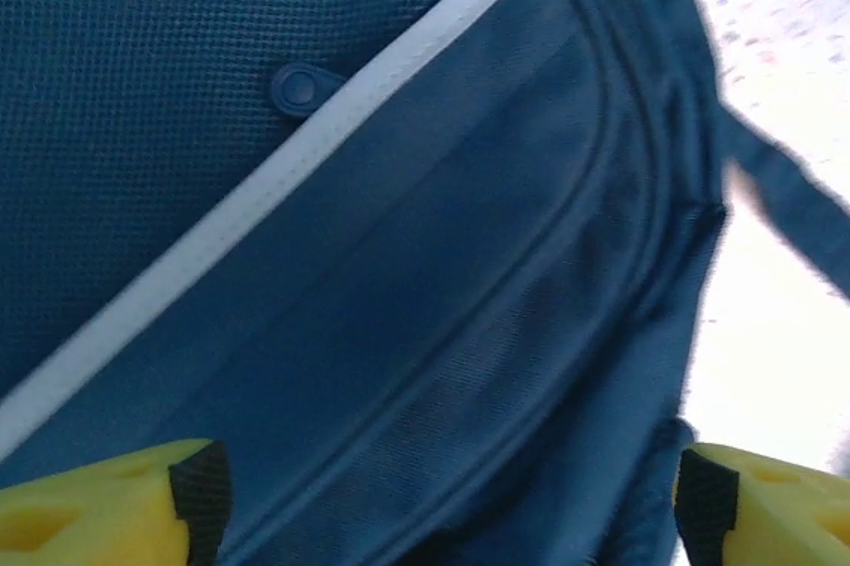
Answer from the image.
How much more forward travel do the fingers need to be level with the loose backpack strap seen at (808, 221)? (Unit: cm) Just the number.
12.1
